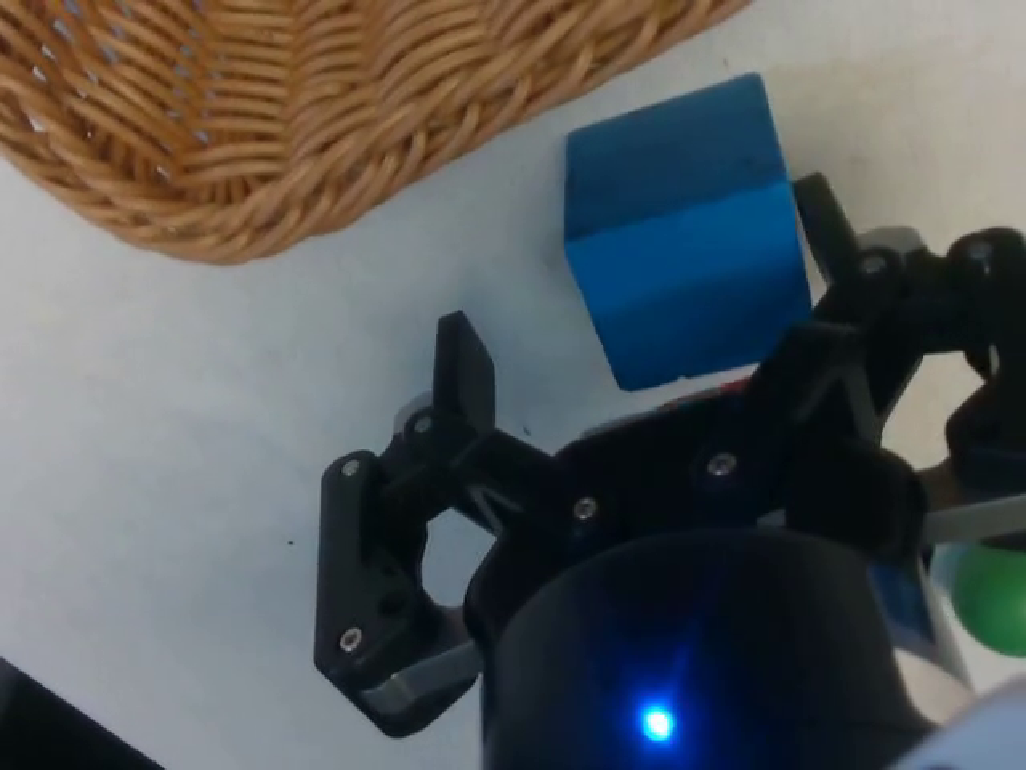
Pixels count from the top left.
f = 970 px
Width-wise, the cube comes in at 0.049 metres.
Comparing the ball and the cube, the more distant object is the ball.
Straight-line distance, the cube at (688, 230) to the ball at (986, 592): 0.197 metres.
